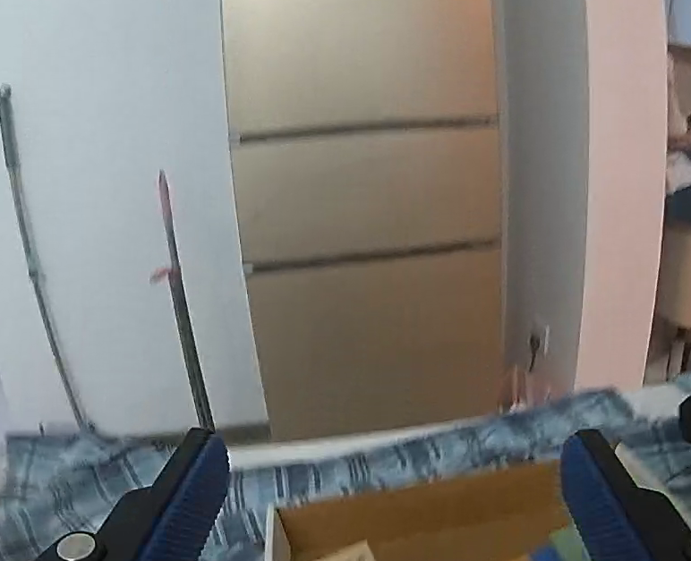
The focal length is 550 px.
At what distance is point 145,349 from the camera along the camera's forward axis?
1.60 metres

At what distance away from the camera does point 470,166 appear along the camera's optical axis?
3.421ft

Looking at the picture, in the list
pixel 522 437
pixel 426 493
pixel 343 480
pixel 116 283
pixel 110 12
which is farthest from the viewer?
pixel 116 283

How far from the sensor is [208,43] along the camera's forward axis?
137.1 centimetres

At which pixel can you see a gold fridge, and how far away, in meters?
[361,116], 0.992 meters

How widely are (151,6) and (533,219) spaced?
122.8 centimetres

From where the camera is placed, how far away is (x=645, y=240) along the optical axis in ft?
4.04

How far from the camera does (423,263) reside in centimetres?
108.5

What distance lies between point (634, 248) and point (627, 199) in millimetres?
131

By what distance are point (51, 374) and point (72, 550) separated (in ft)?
5.81

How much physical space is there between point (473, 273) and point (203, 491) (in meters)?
1.04

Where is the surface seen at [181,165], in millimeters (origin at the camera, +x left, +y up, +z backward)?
(458, 316, -1458)

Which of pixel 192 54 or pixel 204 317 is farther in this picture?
pixel 204 317

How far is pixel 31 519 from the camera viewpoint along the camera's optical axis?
11.84 inches

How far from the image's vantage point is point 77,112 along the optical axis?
137.3 cm

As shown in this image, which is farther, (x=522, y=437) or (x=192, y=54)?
(x=192, y=54)

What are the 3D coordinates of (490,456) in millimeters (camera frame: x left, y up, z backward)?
(-109, -135, -396)

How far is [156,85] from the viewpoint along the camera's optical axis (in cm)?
138.4

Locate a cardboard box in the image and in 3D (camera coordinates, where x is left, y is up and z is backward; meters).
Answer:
(441, 505), at (-0.060, -0.145, -0.330)
